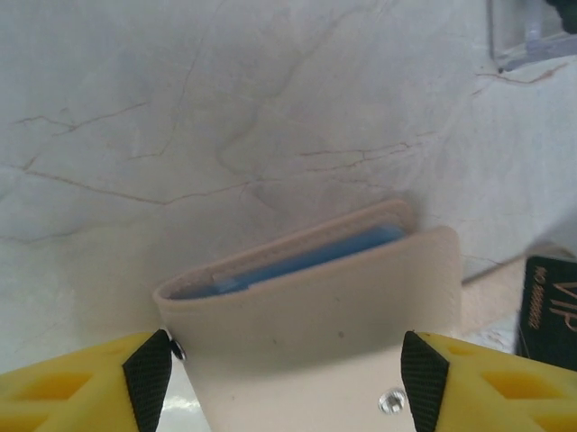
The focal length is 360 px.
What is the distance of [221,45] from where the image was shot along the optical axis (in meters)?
0.079

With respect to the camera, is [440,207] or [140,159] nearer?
[140,159]

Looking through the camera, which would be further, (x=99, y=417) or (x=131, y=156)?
(x=131, y=156)

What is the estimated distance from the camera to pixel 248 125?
3.39 inches

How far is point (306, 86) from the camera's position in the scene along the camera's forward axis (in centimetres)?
8.6

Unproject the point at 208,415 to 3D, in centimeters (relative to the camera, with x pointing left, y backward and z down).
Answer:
(2.2, -10.4, 5.9)

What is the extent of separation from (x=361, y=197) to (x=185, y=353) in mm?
65

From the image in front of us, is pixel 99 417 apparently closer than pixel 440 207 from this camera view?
Yes

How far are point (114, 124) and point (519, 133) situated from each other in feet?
0.367

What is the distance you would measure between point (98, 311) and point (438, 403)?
8.5cm

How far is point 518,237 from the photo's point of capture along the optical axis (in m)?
0.118

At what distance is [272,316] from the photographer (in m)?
0.095

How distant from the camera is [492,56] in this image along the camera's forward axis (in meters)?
0.095

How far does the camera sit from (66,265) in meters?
0.087

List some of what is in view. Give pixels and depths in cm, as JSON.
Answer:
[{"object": "blue credit card", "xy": [306, 259], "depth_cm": 10.0}, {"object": "tan card holder", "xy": [315, 315], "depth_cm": 9.6}]

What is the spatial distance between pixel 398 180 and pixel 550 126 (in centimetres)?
5.2

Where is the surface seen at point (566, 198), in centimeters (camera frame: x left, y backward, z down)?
(-9.5, -11.7, -0.6)

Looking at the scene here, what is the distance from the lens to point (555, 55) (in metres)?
0.099
